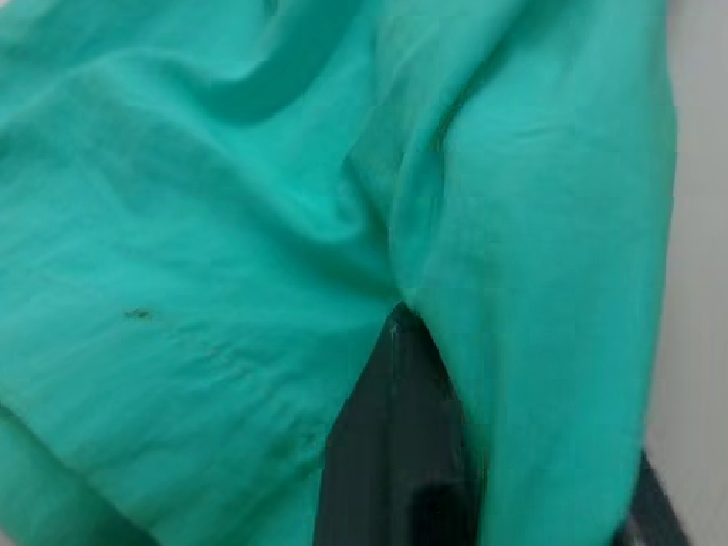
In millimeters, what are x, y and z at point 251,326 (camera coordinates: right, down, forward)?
(-18, 9, 93)

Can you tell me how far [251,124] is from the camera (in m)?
0.126

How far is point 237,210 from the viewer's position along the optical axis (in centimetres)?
10.9

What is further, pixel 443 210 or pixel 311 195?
pixel 311 195

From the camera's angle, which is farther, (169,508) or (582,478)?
(169,508)

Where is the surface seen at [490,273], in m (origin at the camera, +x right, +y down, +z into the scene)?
(0.016, 0.000, 0.070)

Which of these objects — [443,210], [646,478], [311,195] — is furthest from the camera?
[311,195]

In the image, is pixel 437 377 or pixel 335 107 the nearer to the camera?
pixel 437 377

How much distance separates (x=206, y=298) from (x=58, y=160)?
0.204 feet

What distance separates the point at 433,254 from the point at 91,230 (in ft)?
0.254

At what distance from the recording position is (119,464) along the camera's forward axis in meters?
0.083

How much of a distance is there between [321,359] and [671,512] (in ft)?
0.170

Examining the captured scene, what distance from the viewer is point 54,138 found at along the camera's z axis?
13.5 cm

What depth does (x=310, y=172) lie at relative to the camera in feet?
0.369

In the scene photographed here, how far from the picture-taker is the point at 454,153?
81 millimetres

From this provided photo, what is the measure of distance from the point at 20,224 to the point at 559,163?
112 mm

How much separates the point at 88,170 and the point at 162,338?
5.6 centimetres

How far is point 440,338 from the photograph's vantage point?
70 mm

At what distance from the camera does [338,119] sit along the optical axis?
118 millimetres

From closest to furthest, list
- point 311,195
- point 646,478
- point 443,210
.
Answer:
point 646,478 → point 443,210 → point 311,195

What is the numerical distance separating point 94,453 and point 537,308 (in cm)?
6.7

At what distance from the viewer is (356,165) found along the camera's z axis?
106 millimetres

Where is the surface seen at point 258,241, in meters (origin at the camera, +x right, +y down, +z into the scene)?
(-0.020, -0.006, 0.105)
